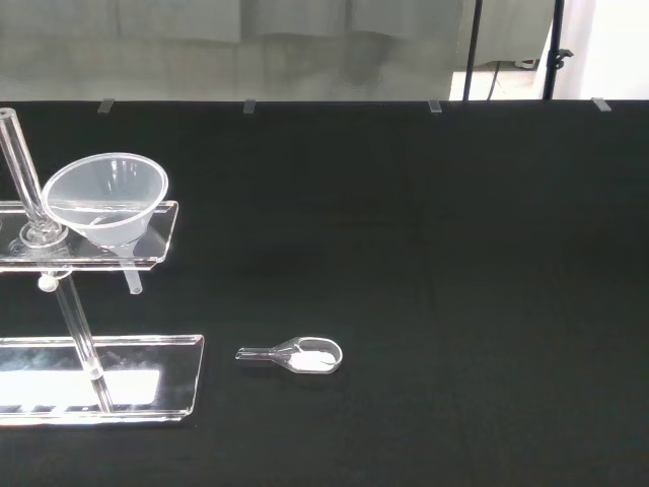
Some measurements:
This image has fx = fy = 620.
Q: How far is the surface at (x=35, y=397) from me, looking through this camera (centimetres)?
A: Depth: 58.6 centimetres.
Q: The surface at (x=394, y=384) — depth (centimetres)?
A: Estimated at 60.8 centimetres.
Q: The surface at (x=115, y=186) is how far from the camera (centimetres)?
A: 50.0 centimetres.
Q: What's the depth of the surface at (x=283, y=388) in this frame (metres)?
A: Maybe 0.601 metres.
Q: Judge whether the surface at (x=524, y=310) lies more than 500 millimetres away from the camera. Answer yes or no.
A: Yes.
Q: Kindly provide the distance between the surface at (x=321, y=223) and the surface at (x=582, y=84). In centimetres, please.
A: Around 101.7 centimetres.
